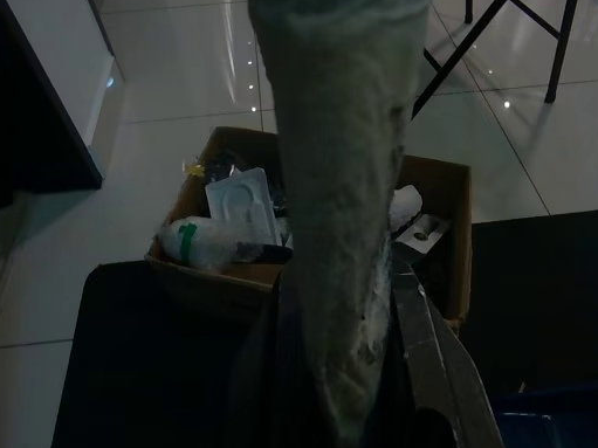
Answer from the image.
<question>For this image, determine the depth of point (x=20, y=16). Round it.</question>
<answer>Maybe 73 centimetres.</answer>
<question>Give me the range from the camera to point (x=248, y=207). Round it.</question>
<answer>About 68 centimetres.</answer>
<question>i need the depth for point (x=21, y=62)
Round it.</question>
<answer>Looks like 73 centimetres.</answer>
